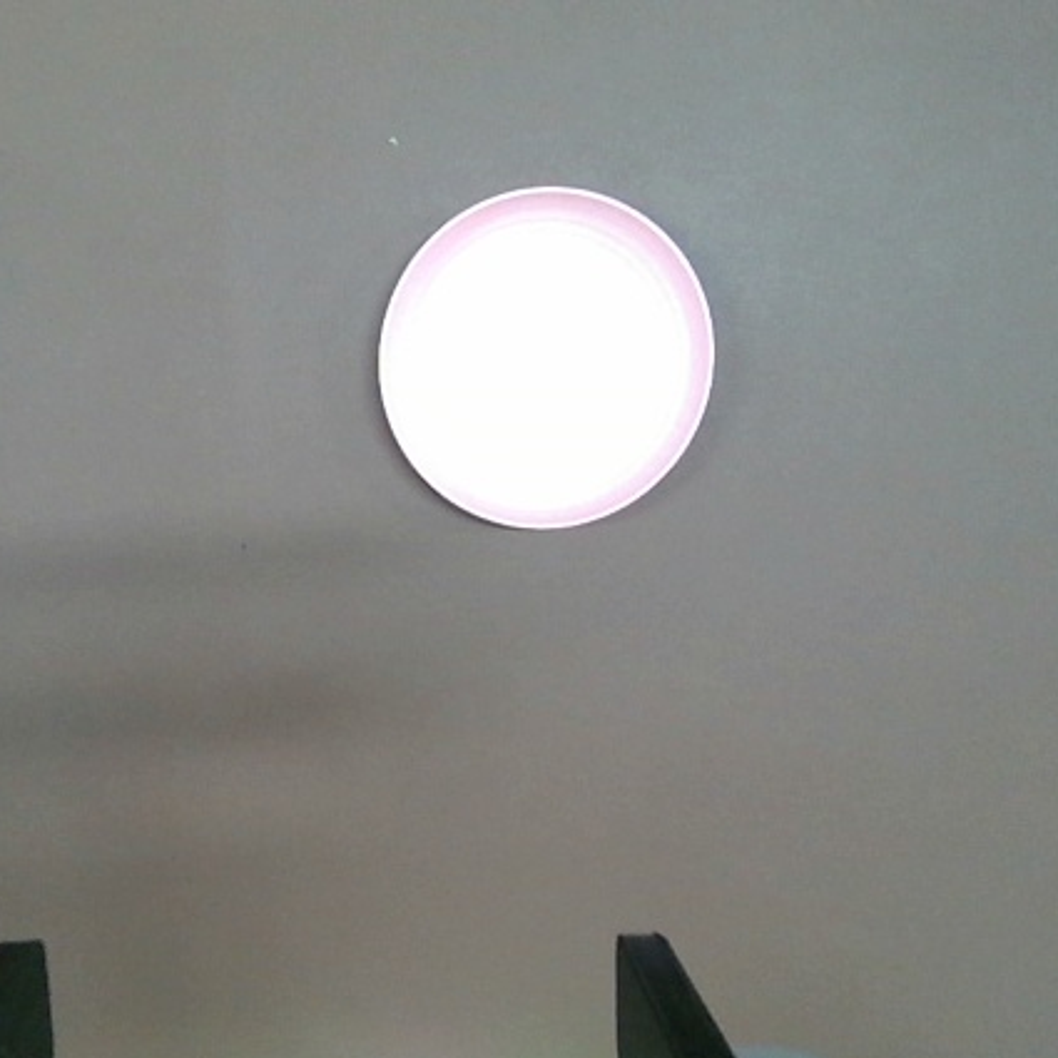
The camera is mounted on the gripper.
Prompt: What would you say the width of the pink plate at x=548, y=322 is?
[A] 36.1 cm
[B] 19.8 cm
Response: B

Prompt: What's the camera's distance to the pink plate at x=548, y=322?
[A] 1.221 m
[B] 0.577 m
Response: B

